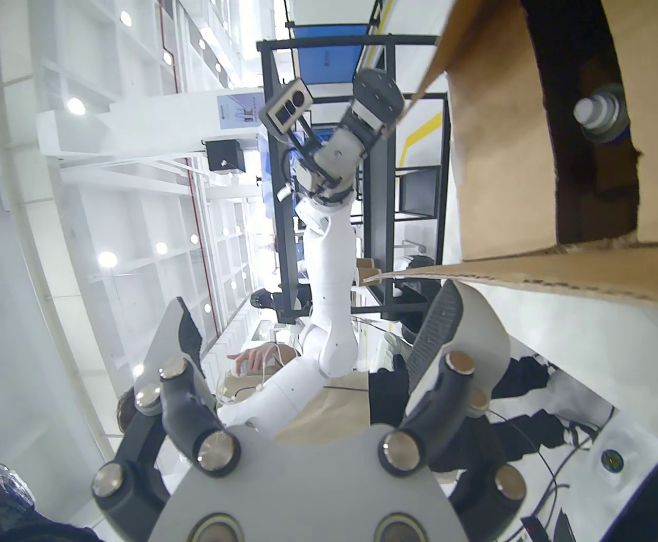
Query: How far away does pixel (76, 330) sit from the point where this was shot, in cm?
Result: 269.3cm
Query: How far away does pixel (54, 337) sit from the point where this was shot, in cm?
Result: 257.4cm
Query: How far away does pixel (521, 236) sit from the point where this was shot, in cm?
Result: 19.2cm
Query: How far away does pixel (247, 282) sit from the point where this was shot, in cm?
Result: 586.6cm
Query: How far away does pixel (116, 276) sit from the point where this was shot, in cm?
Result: 322.9cm
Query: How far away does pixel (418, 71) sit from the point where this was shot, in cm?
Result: 181.8cm
